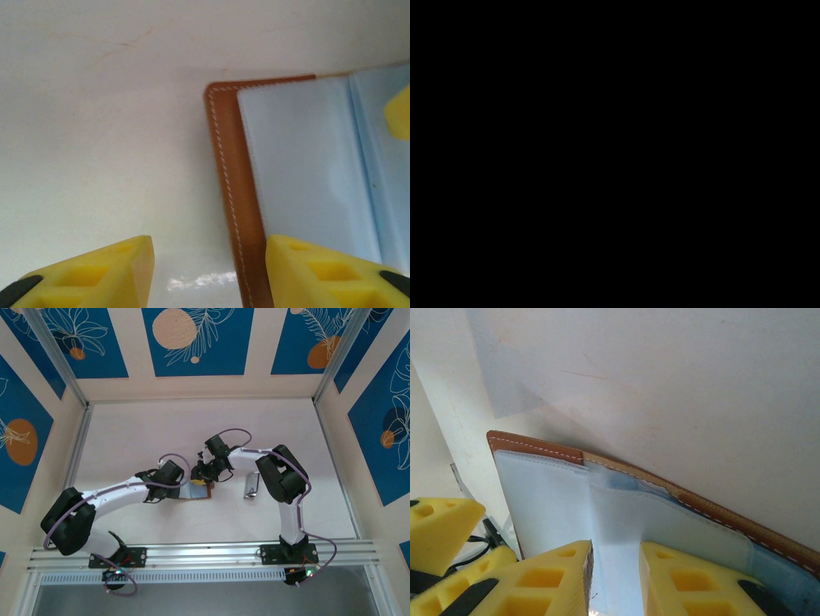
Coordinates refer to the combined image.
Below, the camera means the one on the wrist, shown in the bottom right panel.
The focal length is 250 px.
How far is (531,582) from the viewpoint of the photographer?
0.07m

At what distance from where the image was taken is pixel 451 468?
58.8 cm

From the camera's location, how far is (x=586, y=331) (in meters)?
0.08

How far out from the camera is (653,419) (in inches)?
2.91

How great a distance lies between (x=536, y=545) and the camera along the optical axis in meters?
0.14

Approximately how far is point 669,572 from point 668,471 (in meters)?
0.03

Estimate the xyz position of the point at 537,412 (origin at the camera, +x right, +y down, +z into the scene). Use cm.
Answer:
(-3.9, -2.6, 13.0)

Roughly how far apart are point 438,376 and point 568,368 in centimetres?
29.0

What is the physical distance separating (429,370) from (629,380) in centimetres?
36.3

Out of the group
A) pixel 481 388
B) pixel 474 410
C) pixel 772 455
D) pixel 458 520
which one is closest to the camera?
pixel 772 455

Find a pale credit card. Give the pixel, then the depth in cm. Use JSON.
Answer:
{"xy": [616, 527], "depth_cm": 9.5}

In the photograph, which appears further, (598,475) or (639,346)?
(598,475)

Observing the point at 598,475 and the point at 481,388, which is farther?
the point at 481,388

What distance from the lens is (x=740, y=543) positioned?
6.5cm

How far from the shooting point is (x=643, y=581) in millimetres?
91

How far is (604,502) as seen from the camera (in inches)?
3.68

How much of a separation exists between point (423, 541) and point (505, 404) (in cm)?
9.9

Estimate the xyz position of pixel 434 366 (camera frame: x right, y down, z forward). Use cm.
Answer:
(-21.0, -11.2, 29.1)
